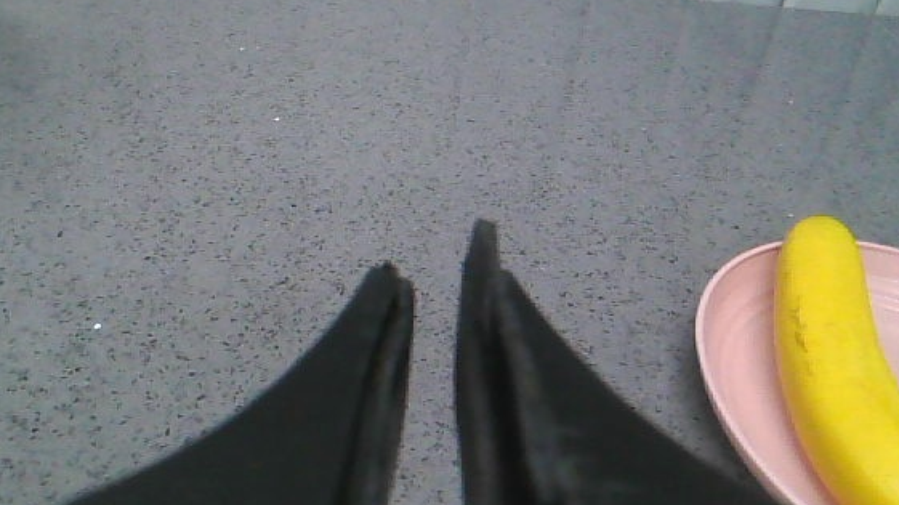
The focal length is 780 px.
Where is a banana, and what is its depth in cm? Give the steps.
Location: (882, 464)
Opposite edges: (797, 431), (897, 384)
Span in pixels = √((897 − 797)² + (431 − 384)²) = 110 px
Actual span ≈ 4.2 cm
Distance from the camera = focal length × actual span ÷ span in pixels = 780 × 4.2 ÷ 110 = 29.8 cm
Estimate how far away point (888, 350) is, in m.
0.378
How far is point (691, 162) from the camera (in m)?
0.514
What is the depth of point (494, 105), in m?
0.553
